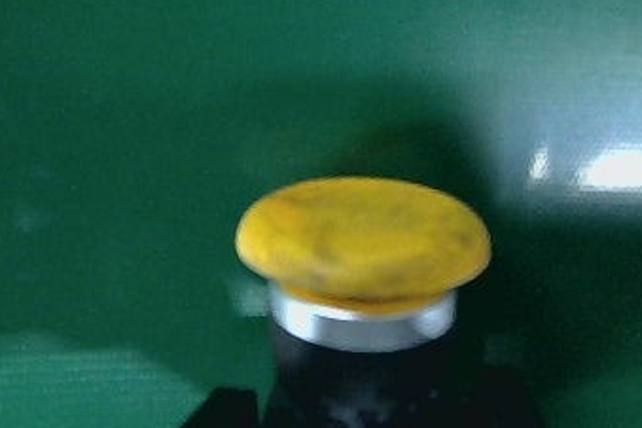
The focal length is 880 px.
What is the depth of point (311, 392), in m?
0.135
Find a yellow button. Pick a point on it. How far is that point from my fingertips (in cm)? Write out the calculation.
Where the fingertips would meet: pixel (364, 412), depth ≈ 16.0 cm
Yellow button: pixel (370, 245), depth ≈ 13.4 cm
Forward = object depth - fingertip depth = 13.4 - 16.0 = -2.6 cm
Right of the fingertips ≈ -0.1 cm
Down from the fingertips ≈ -3.5 cm
Distance = sqrt(forward^2 + right^2 + down^2) = sqrt((-2.6)^2 + (-0.1)^2 + (-3.5)^2) = 4.4 cm
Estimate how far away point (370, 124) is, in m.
0.152
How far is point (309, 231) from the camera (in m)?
0.137
